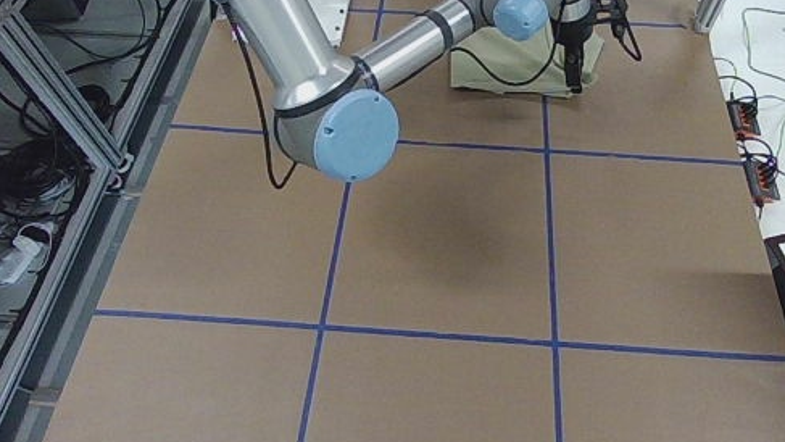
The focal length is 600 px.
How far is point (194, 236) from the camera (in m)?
1.12
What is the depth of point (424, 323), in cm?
102.4
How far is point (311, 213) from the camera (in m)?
1.15
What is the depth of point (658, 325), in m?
1.02
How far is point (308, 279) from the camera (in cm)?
106.8
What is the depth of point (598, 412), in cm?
94.2
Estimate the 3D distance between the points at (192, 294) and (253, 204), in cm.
20.0
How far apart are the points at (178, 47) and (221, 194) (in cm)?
161.6
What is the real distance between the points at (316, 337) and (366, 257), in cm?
16.7
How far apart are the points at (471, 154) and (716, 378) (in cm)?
59.1
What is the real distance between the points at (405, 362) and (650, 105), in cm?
76.3
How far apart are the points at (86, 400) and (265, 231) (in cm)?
38.5
